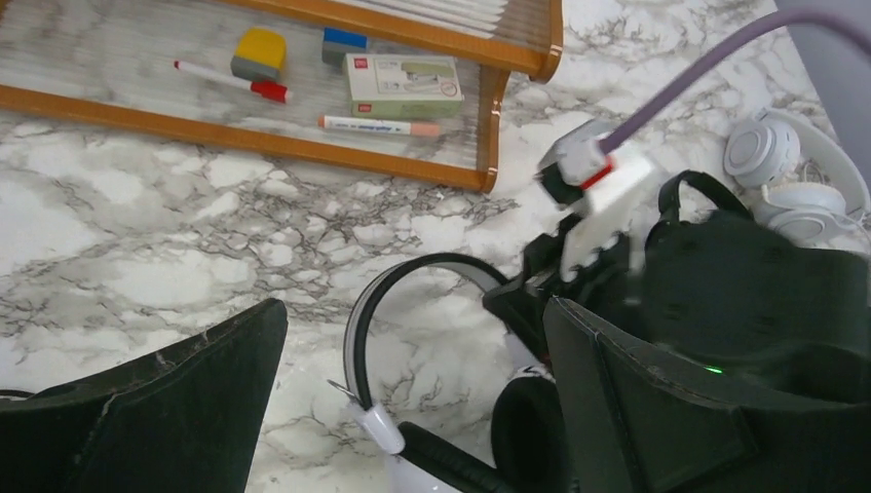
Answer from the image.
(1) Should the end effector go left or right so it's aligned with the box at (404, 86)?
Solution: left
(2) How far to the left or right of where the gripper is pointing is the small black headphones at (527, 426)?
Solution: right: 7.2 centimetres
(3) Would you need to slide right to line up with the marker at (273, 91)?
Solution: no
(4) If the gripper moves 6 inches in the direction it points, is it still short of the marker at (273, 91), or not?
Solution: yes
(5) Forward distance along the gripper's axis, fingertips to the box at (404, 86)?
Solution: 32.4 centimetres
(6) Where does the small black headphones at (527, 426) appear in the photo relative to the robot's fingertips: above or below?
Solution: below
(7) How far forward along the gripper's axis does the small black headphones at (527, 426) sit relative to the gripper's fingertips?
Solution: 3.0 centimetres
